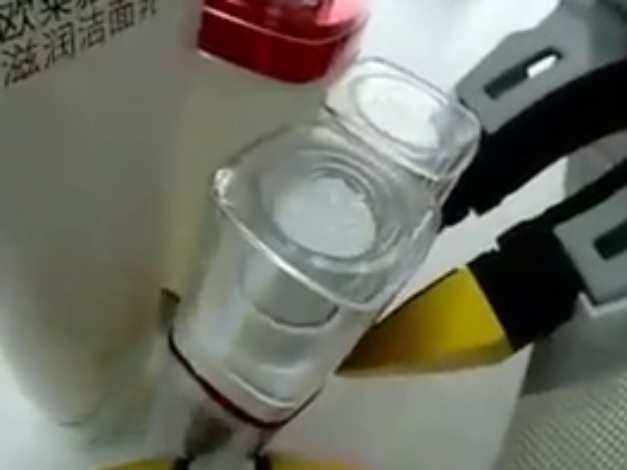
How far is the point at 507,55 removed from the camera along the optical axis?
0.14m

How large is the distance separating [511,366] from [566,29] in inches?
5.97

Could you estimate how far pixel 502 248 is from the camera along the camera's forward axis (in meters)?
0.12

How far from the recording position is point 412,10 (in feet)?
1.51

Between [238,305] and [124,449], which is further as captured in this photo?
[124,449]

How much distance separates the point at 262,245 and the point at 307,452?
12.3cm

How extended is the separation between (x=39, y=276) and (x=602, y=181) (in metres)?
0.13

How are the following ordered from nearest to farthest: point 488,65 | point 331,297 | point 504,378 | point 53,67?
point 53,67
point 331,297
point 488,65
point 504,378

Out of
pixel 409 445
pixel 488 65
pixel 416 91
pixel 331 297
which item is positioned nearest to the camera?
pixel 331 297

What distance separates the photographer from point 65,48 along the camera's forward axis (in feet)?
0.15

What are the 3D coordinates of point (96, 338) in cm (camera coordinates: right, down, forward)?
(-4.3, 2.1, 9.2)

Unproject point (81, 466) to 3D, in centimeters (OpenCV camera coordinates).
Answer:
(-7.0, 7.4, 13.4)

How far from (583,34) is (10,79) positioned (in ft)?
0.47

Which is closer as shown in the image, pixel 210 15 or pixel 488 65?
pixel 210 15

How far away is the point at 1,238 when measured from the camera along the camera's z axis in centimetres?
5.5

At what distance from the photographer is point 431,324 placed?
0.388ft

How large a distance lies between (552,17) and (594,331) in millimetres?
160

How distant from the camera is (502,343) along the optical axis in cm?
10.9

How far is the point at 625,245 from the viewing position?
0.334 ft

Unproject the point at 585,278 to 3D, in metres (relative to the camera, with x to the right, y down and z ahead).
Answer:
(0.063, 0.009, 0.103)

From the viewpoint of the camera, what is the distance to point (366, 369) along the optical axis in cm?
12.7

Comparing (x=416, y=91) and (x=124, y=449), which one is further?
(x=124, y=449)
